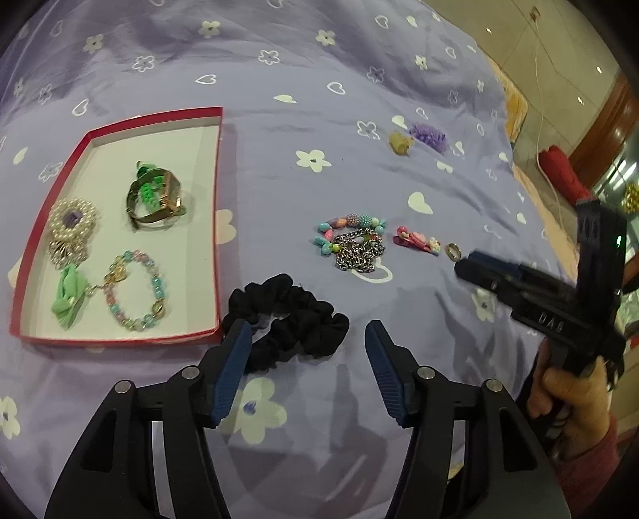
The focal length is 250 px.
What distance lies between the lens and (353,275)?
0.681ft

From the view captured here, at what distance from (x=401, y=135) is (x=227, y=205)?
0.971 feet

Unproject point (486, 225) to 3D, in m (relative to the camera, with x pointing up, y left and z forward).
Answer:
(0.060, -0.282, 0.313)

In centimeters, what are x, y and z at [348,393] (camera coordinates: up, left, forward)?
(-8.3, -2.6, 14.0)

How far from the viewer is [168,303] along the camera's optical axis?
0.160m

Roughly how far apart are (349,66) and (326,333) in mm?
555

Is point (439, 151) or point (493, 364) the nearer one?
point (493, 364)

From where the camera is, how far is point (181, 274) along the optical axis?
17.3cm

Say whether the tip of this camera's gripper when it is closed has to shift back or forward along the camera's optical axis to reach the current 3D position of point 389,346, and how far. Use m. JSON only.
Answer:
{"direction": "back", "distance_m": 0.037}

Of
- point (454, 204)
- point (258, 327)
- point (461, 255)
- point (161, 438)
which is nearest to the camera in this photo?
point (161, 438)

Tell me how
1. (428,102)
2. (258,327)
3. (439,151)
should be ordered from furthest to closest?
(428,102) → (439,151) → (258,327)

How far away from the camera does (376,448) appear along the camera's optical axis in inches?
4.73

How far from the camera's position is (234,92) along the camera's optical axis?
306mm

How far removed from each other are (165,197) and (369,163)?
25.1cm

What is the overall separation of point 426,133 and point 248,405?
19.21 inches

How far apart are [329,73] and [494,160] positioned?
575 mm

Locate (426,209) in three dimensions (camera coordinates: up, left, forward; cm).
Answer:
(6.9, -15.3, 28.8)

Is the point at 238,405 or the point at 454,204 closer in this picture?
the point at 238,405

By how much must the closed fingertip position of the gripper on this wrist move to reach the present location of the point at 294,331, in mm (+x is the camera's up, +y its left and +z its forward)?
(-7, 8, 15)

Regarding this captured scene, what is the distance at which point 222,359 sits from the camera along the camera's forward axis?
8.3cm

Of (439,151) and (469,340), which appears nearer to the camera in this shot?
(469,340)

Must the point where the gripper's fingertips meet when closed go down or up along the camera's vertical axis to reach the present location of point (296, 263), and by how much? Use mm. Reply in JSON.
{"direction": "up", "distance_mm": 34}

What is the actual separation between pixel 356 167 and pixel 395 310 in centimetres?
18.7

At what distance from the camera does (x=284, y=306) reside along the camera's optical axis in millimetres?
163

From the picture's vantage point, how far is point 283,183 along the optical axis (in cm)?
24.6

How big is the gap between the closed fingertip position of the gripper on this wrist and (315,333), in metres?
0.018

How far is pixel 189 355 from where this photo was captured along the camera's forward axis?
14.4cm
